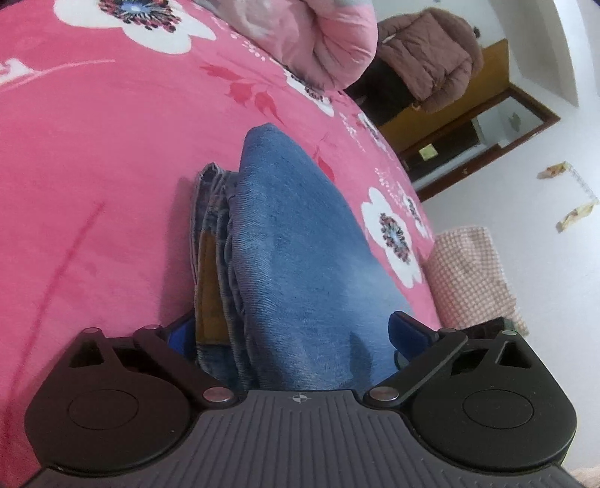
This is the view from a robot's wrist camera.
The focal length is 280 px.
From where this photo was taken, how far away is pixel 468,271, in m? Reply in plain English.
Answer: Seen from the camera, pixel 468,271 lies at a depth of 0.564 m.
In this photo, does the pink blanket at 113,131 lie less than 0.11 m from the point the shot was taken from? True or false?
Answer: false
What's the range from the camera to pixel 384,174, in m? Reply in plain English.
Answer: Pixel 384,174 is at a depth of 0.756 m.
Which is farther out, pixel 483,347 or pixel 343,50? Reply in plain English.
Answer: Of pixel 483,347 and pixel 343,50, the camera is farther from pixel 343,50.
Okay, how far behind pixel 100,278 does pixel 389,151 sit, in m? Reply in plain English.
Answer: Measured from the camera, pixel 389,151 sits behind pixel 100,278 by 1.125 m.
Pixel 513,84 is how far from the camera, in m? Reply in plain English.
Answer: The picture puts pixel 513,84 at a depth of 1.901 m.
